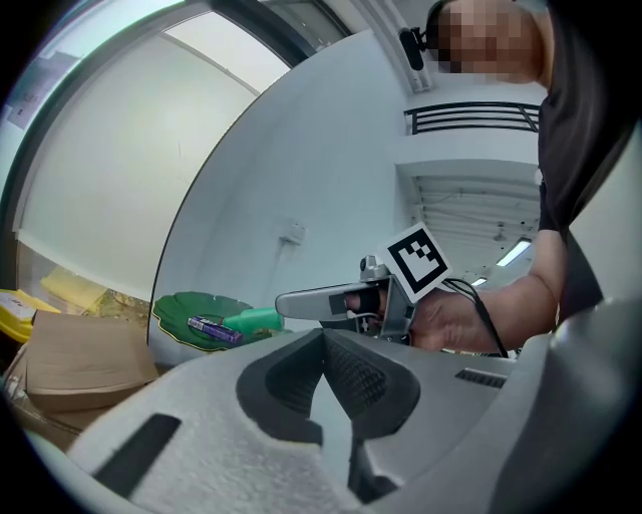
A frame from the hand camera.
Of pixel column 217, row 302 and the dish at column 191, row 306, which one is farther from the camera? pixel column 217, row 302
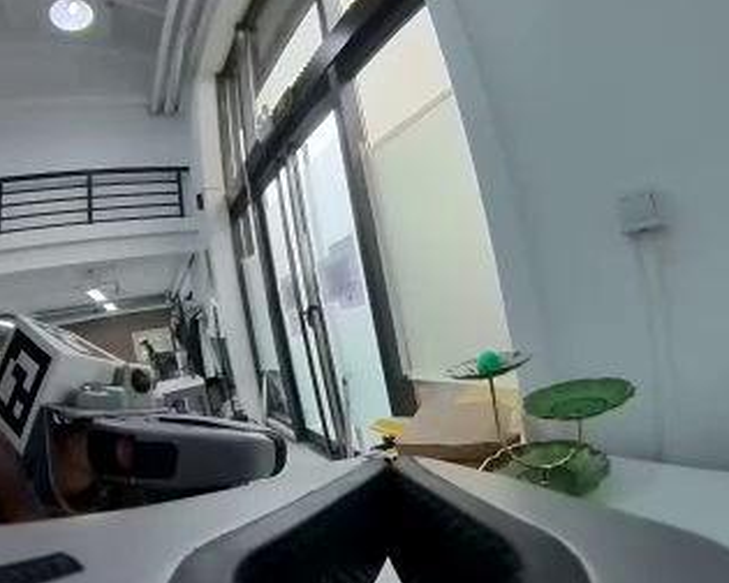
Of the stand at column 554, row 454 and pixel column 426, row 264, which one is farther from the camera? pixel column 426, row 264
